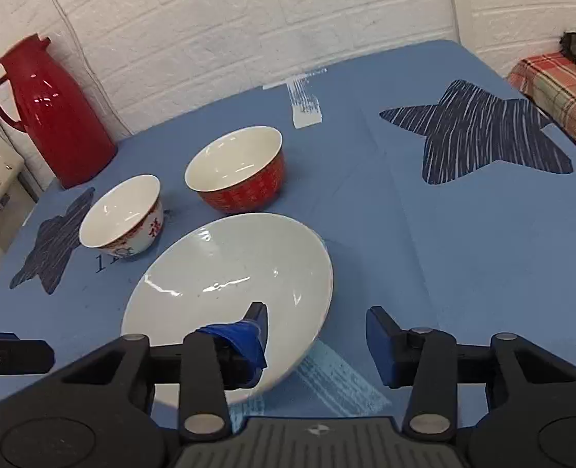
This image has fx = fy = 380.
The distance from the camera to the spot at pixel [147, 303] comes out to eleven inches.
The distance separating the spot at pixel [529, 443] and the blue tablecloth at [476, 245] is roughly ten inches.
The blue tablecloth at [476, 245] lies at roughly eleven inches from the camera.
As for the spot at pixel [529, 443] and the red thermos at [56, 116], the farther away is the red thermos at [56, 116].
Of the spot at pixel [512, 287] and the spot at pixel [398, 135], nearest the camera position is the spot at pixel [512, 287].
